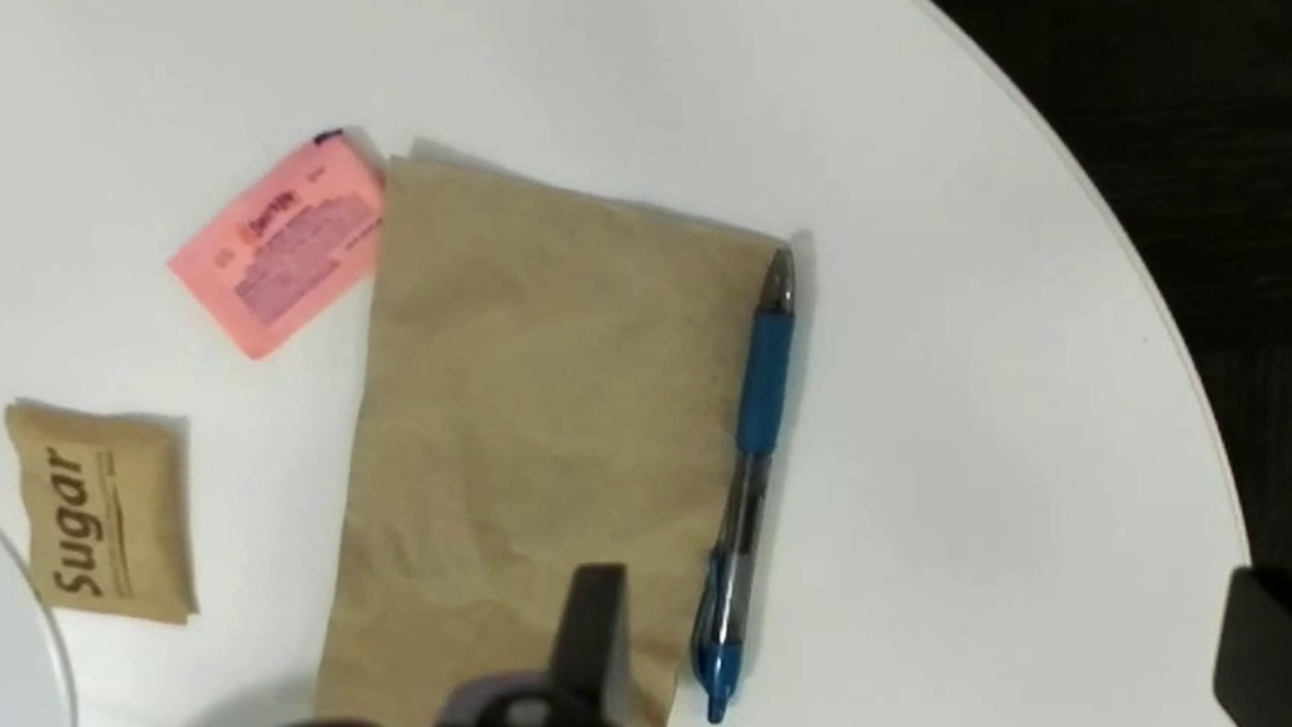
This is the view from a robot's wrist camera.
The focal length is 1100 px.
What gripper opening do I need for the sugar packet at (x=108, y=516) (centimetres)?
4.5 cm

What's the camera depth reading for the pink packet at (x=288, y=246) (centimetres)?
28.6 cm

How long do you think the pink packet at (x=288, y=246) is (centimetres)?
6.1 cm

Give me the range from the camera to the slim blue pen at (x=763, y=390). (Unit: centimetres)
28.6 cm

